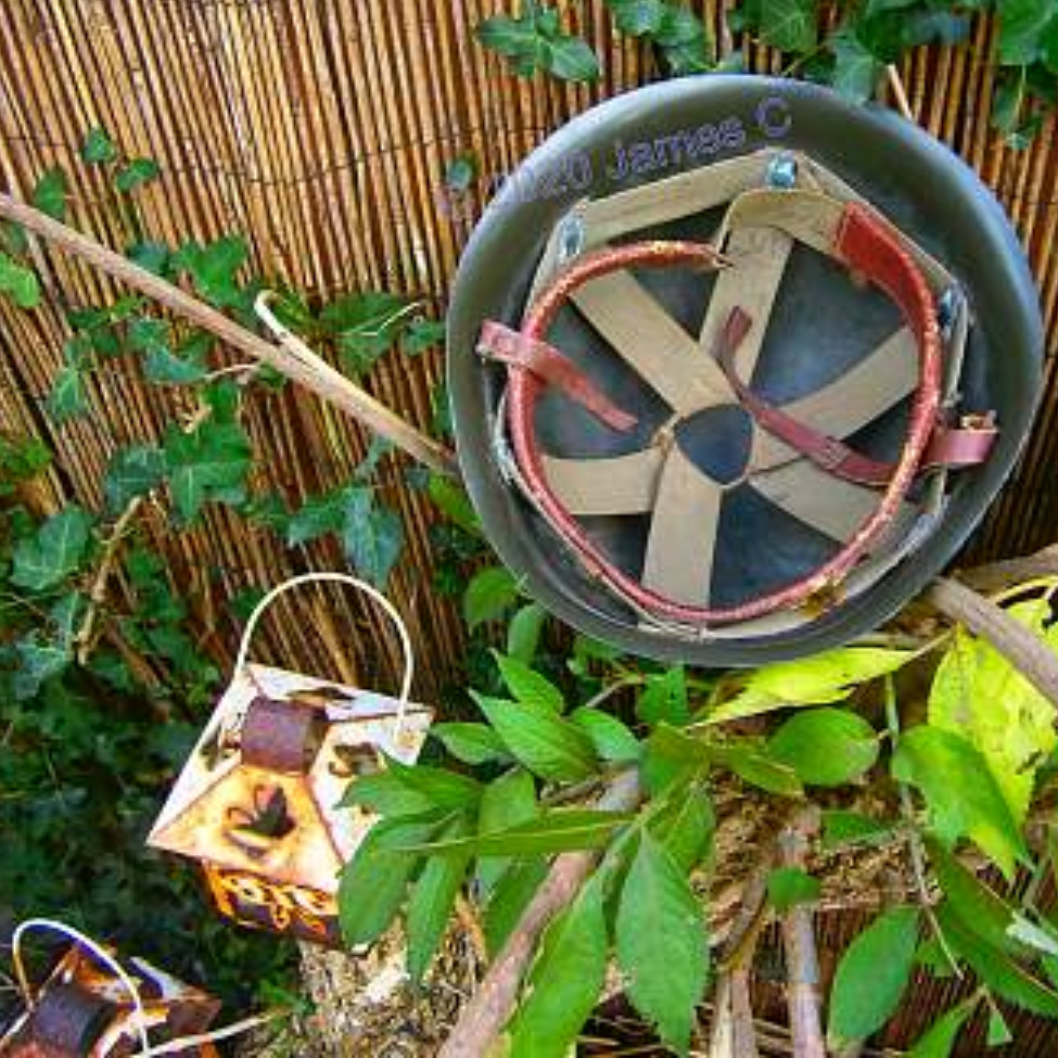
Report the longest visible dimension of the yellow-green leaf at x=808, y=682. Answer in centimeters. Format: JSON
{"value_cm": 9.6}
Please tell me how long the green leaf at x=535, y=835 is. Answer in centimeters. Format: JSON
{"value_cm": 8.9}
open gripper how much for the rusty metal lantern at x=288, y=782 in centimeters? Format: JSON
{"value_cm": 8.7}
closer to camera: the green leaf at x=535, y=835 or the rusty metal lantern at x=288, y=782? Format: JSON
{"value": "green leaf"}
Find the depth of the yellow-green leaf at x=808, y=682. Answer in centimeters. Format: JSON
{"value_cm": 98.1}
